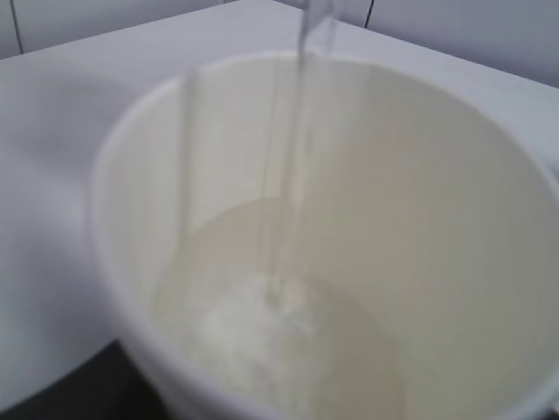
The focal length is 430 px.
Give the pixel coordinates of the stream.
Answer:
[293, 175]

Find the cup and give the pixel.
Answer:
(454, 219)

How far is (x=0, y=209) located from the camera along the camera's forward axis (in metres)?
0.21

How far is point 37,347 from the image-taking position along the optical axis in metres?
0.16

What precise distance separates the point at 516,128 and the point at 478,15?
0.20 meters

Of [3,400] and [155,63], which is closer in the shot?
[3,400]

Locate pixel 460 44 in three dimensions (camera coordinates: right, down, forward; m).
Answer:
(0.228, -0.191, 0.546)

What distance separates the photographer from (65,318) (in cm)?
17.3

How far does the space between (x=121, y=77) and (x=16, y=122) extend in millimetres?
100

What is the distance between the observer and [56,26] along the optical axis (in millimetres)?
382

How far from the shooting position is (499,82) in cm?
49.7

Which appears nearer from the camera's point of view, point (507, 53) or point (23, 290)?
point (23, 290)

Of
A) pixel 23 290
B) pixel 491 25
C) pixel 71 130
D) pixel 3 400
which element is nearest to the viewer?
pixel 3 400

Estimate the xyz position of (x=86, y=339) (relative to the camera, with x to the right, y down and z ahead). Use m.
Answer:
(-0.075, 0.056, 0.167)

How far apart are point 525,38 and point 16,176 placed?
54.1cm

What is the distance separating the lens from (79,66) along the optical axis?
1.171 feet

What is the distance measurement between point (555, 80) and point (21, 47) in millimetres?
569

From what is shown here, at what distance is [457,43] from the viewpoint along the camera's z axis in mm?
547

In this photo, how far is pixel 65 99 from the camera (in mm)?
311
